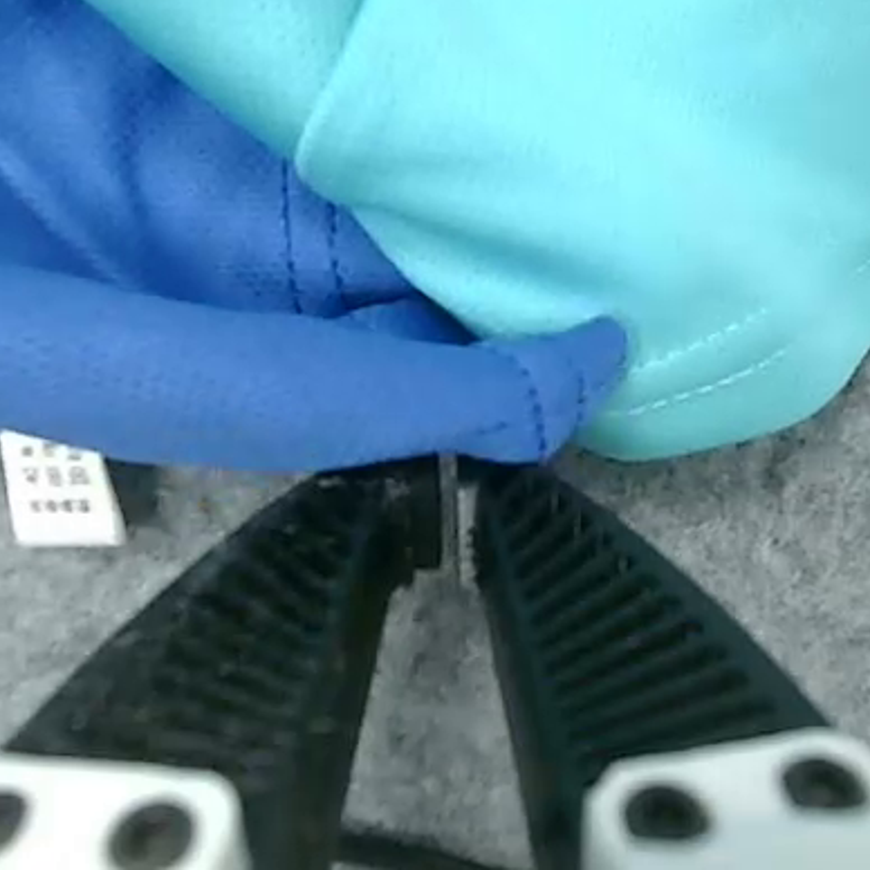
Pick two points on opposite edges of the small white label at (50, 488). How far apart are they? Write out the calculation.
Real size ≈ 1.3 cm
Opposite edges: (5, 488), (113, 488)
Apparent size = 113 - 5 = 108 px
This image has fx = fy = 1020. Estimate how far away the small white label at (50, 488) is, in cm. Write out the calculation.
Distance from the camera = focal length × real size / apparent size = 1020 × 1.3 / 108 = 12.3 cm
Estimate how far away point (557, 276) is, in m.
0.13
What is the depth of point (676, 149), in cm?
12.8
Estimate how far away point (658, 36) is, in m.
0.13
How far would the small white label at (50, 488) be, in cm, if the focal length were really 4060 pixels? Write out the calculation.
Distance from the camera = focal length × real size / apparent size = 4060 × 1.3 / 108 = 48.9 cm
